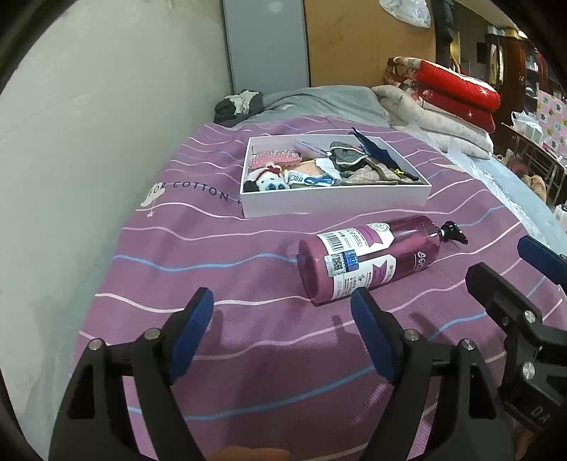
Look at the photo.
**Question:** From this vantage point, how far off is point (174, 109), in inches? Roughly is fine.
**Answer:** About 21 inches

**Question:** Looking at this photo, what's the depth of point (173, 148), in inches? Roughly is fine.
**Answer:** About 22 inches

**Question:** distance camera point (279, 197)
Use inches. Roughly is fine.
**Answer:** About 10 inches

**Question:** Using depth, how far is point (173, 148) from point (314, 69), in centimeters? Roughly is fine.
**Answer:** About 87 centimeters

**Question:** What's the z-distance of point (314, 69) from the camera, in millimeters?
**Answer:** About 908 millimeters

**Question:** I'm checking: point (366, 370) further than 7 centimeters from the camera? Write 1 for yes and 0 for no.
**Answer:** 1

